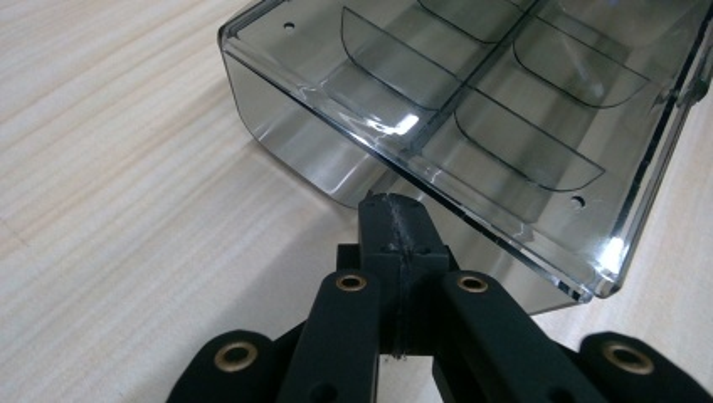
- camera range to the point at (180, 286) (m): 0.121
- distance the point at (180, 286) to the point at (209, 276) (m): 0.009
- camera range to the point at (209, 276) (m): 0.124
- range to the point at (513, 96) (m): 0.174
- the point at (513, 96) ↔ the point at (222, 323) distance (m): 0.159
